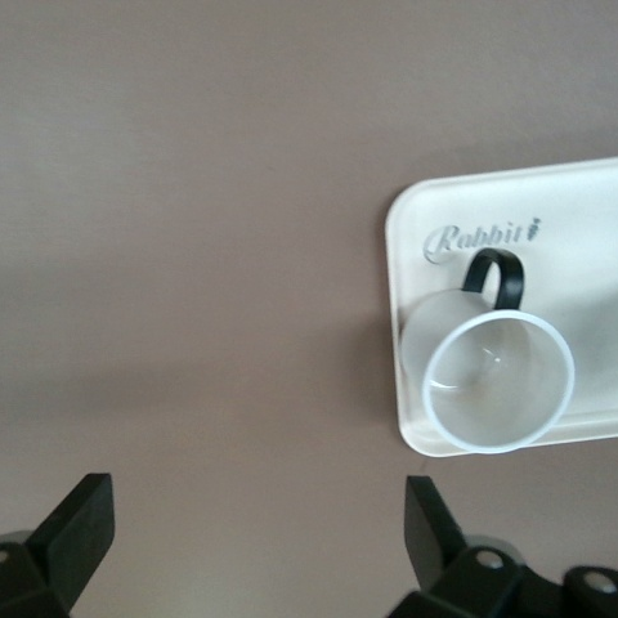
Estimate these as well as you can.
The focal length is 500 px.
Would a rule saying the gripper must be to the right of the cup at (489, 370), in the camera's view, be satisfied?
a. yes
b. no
b. no
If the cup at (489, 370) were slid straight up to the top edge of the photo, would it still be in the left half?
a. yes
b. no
b. no
